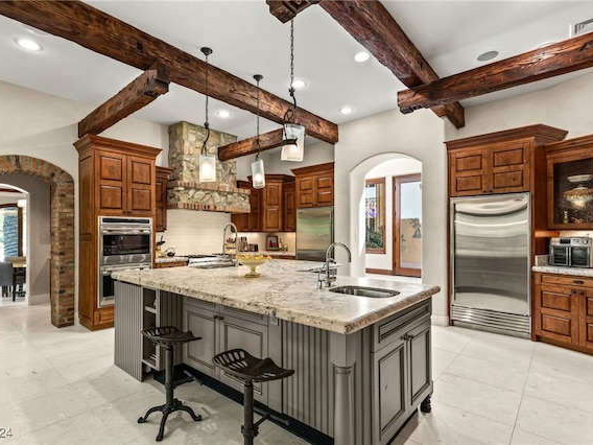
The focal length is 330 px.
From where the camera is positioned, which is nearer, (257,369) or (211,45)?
(257,369)

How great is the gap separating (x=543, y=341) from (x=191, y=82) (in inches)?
207

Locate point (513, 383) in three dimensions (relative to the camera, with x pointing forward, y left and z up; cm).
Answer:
(303, -197, -147)

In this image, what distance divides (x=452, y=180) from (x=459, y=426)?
11.3ft

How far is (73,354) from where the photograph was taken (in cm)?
364

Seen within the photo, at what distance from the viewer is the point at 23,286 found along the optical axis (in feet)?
26.6

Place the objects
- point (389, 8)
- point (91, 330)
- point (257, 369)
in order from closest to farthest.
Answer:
point (257, 369)
point (389, 8)
point (91, 330)

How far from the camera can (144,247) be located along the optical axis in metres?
4.99

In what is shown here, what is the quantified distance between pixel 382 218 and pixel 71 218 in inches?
279

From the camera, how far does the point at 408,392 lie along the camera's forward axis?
7.45 ft

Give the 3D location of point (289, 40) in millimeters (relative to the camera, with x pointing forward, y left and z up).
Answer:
(3329, 73, 1865)

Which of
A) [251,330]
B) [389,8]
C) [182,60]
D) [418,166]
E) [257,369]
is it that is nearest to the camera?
[257,369]

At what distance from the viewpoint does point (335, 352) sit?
1.70 meters

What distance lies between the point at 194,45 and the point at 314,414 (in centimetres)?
354

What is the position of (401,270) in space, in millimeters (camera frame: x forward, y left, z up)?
(8625, -2744, -1247)

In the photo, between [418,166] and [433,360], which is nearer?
[433,360]

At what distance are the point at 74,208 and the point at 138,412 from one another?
3.62 meters

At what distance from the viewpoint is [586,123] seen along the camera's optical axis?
4.26 meters

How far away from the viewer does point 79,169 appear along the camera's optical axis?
493cm

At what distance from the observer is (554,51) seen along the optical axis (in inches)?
126

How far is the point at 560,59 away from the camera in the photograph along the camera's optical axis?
3162 millimetres

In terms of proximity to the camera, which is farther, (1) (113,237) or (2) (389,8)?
(1) (113,237)

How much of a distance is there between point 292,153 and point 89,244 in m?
3.48
